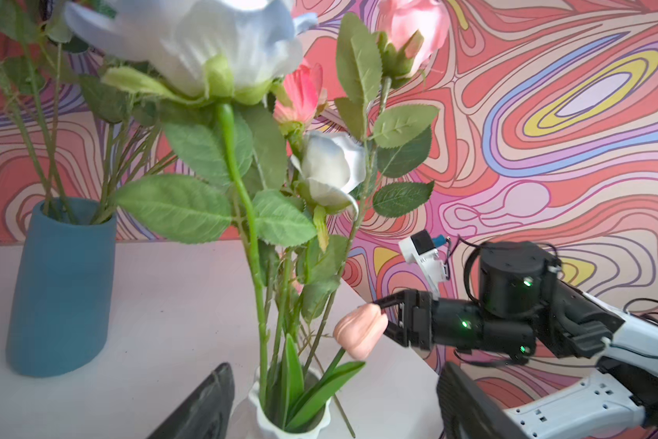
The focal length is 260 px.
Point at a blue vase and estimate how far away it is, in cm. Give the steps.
Position in the image: (57, 335)
Endpoints: (52, 375), (73, 198)
Apparent size = √((73 - 52)² + (375 - 198)²) = 178 px
Actual size ≈ 22.1 cm
Distance = focal length · actual size / apparent size = 260 · 22.1 / 178 = 32.3 cm
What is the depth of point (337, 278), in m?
0.21
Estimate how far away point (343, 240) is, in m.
0.21
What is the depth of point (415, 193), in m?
0.22
